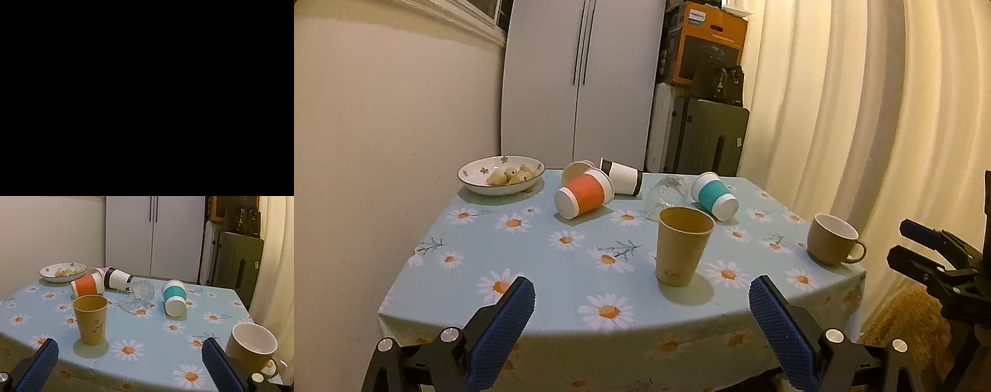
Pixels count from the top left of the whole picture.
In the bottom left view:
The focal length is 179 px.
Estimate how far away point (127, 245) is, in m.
1.829
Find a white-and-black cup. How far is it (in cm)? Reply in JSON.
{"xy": [117, 277], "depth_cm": 58.1}
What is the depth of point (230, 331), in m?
0.390
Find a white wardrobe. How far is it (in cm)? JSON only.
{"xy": [154, 200], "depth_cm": 158.1}
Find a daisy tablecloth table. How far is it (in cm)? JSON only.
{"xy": [160, 348], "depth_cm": 34.5}
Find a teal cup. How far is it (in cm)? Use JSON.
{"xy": [173, 297], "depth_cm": 44.7}
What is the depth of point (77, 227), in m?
1.362
